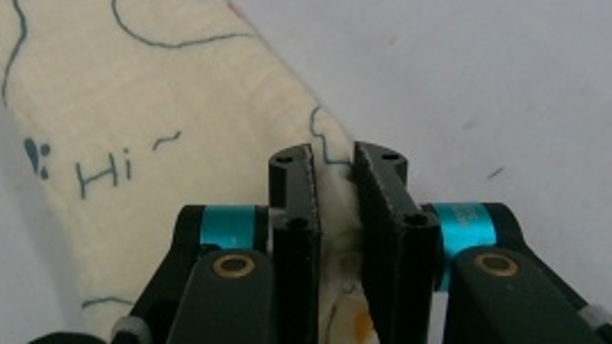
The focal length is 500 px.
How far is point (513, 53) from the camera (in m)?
0.136
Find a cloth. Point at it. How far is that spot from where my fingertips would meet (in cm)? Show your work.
Where the fingertips would meet: pixel (320, 197), depth ≈ 11.2 cm
Cloth: pixel (155, 103), depth ≈ 12.9 cm
Ahead = object depth − fingertip depth = 12.9 − 11.2 = 1.7 cm
Right of the fingertips ≈ -4.1 cm
Down from the fingertips ≈ -2.3 cm
Total distance = √(ahead² + right² + down²) = √(1.7² + (-4.1)² + (-2.3)²) = 5.0 cm
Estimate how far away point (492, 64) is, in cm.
13.5
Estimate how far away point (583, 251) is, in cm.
11.1
